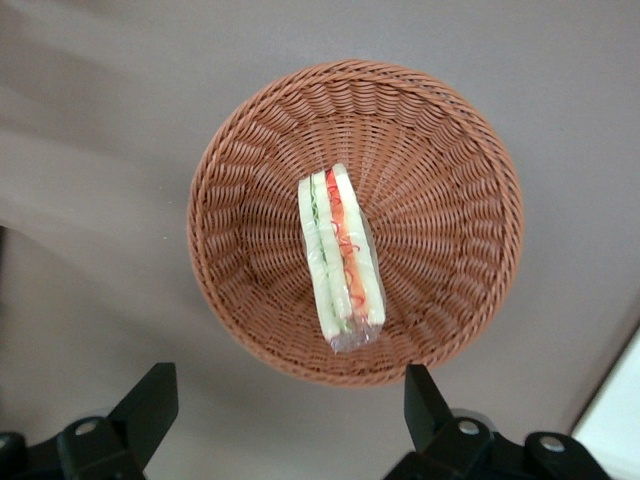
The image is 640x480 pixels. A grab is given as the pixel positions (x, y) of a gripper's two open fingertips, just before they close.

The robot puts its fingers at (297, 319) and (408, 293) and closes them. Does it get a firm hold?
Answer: Yes

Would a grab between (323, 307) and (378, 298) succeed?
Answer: No

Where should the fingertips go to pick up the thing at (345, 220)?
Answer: [[292, 290], [398, 256]]

